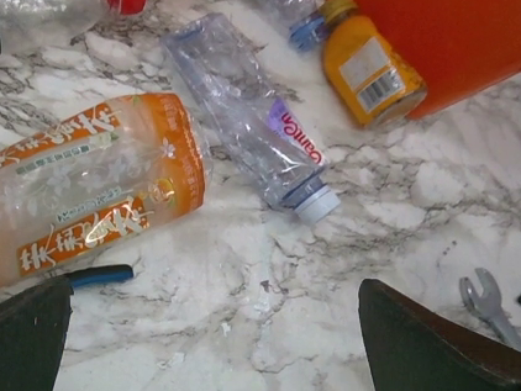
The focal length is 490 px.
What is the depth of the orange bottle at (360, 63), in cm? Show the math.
True span: about 5.7 cm
Opposite edges: (334, 87), (386, 41)
Span in the image = sqrt((386 - 334)^2 + (87 - 41)^2) = 69 px
Distance = focal length * true span / span in the image = 490 * 5.7 / 69 = 40.5 cm
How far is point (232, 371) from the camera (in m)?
0.33
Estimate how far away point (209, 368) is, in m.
0.33
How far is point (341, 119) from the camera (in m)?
0.44
